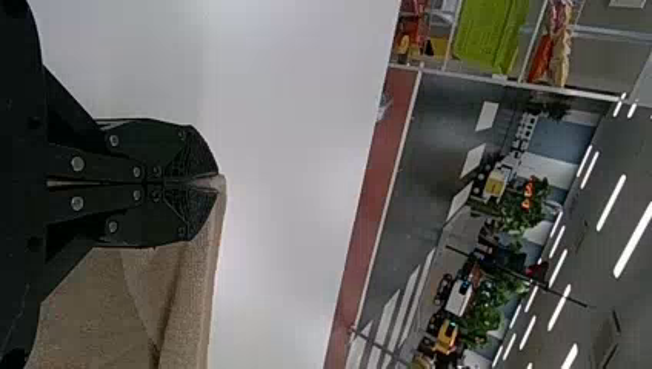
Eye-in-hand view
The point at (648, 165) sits 5.75 meters from the camera.
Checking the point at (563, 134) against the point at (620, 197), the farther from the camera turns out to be the point at (563, 134).
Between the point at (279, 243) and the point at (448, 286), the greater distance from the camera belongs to the point at (448, 286).
